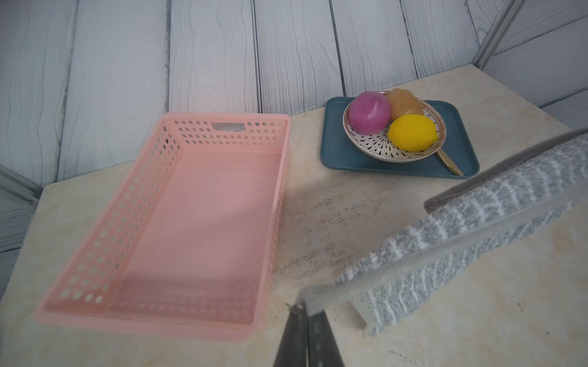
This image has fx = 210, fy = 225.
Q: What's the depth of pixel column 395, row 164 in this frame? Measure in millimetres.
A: 396 mm
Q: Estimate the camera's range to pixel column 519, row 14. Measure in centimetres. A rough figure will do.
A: 50 cm
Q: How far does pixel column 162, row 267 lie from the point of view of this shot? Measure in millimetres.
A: 315 mm
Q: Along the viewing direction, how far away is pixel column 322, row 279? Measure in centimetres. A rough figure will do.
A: 30 cm
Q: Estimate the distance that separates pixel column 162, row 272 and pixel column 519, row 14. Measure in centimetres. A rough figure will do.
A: 93 cm
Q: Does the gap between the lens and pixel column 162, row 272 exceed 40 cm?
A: No
